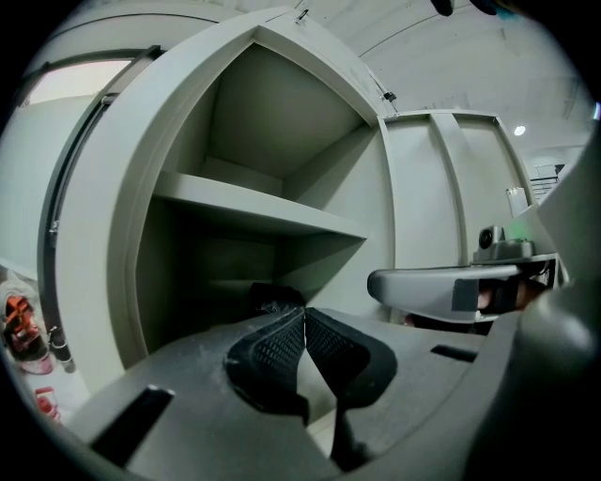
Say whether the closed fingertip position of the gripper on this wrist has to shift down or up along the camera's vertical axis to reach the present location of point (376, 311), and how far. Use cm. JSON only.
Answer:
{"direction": "down", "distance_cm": 5.8}

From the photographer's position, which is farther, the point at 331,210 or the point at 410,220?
the point at 331,210

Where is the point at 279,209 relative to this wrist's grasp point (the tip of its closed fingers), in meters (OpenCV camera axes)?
(-0.029, -0.082, 0.023)

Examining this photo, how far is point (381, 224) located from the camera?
0.674 ft

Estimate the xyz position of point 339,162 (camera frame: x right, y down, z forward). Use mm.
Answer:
(87, -177, 296)

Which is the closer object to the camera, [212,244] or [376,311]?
[376,311]

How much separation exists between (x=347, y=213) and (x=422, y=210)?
0.130 m

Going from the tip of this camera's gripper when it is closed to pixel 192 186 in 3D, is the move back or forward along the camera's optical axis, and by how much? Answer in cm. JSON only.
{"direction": "back", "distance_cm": 2.2}

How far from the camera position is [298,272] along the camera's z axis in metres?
0.374

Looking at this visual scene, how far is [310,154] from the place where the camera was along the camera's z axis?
0.370 meters

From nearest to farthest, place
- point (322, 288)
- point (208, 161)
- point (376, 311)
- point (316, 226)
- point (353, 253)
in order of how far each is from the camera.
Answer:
point (316, 226) < point (376, 311) < point (353, 253) < point (322, 288) < point (208, 161)

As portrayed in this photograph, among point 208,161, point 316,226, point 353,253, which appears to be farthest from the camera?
point 208,161

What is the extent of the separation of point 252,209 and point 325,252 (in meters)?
0.214

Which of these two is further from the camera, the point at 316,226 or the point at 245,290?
the point at 245,290

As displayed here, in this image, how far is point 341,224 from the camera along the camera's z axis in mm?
185

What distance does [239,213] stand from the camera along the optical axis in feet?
0.402

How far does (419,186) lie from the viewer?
16.8 cm

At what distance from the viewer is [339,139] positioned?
300mm

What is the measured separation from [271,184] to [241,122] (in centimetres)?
26.0

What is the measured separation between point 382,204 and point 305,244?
0.687 feet

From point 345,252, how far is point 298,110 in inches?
11.68

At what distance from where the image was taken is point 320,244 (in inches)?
12.48

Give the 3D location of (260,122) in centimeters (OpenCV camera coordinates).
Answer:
(-9.1, -26.3, 25.8)

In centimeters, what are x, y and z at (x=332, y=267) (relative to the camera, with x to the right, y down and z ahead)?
(6.3, 5.5, 27.9)

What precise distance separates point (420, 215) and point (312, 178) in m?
0.288

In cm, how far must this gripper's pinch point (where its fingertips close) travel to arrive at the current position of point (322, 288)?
19.5

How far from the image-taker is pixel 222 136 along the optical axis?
0.293 meters
